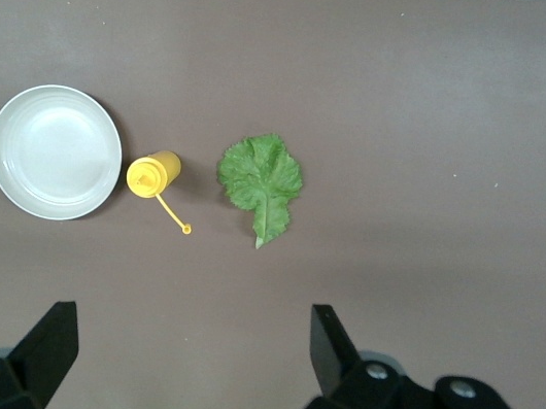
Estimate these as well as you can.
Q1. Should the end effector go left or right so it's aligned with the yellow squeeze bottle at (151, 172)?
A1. left

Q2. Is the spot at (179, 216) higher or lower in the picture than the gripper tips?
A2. higher

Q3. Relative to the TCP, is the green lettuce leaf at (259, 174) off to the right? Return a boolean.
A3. true

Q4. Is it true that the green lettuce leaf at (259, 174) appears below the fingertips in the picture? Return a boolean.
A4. false

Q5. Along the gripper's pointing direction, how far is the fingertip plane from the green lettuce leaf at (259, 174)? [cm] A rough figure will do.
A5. 43

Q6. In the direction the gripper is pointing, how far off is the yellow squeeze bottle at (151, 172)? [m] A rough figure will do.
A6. 0.29

